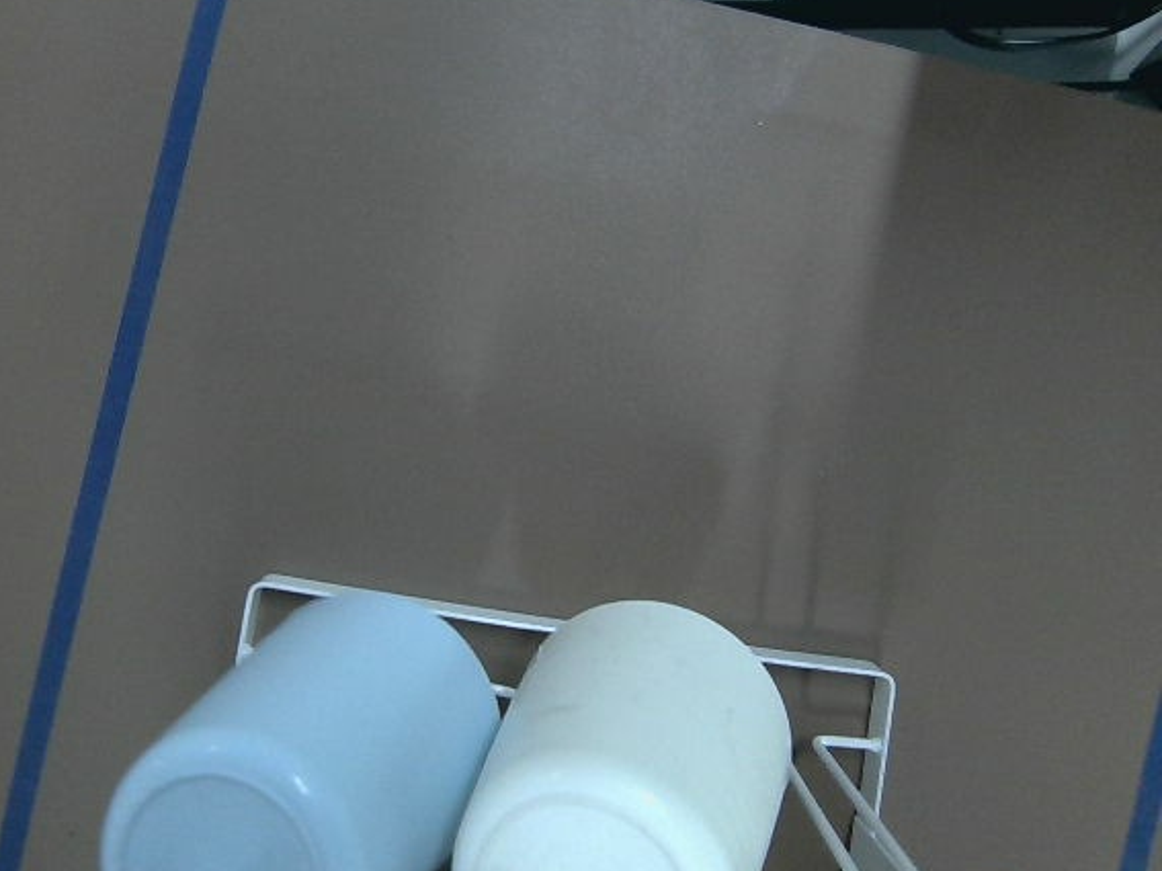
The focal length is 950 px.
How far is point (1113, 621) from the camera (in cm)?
34.6
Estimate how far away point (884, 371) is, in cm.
34.4
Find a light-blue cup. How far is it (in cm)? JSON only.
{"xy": [326, 765], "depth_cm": 18.5}
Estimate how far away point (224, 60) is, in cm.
34.1
